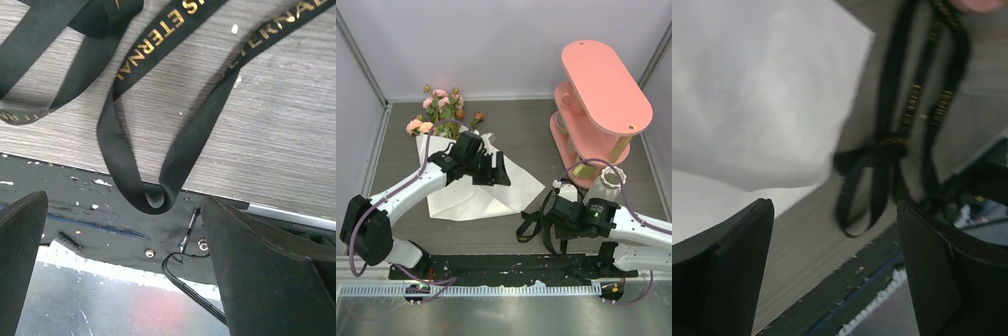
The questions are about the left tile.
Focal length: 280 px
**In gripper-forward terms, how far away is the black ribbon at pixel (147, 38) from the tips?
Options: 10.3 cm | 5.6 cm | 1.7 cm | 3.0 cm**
10.3 cm

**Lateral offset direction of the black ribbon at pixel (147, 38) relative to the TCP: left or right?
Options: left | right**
right

